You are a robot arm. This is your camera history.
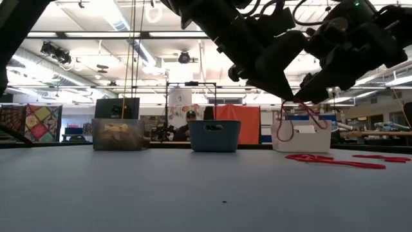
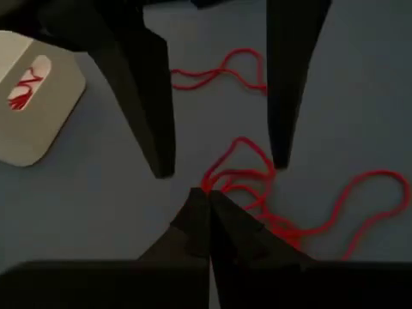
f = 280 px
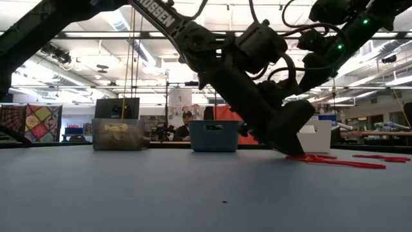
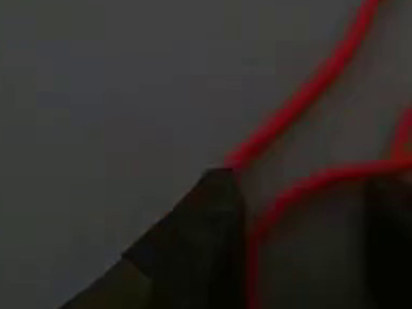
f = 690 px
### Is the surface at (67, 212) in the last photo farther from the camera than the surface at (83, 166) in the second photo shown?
no

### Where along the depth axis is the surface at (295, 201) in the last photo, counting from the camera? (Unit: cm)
10.7

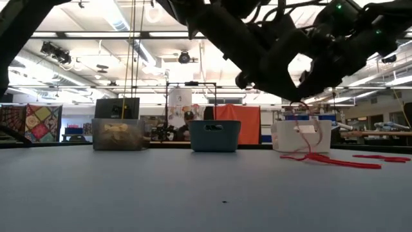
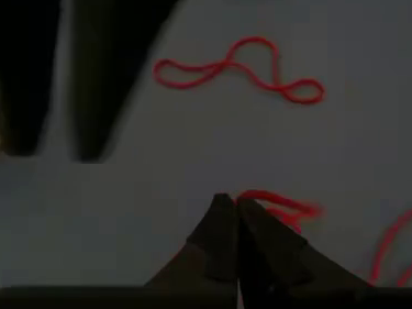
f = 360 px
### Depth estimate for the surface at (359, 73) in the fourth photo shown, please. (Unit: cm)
11.2

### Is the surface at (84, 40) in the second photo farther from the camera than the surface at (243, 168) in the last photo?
no

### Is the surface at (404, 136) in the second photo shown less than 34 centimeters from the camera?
yes

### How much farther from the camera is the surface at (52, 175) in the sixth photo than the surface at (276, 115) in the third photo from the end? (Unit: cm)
13.2

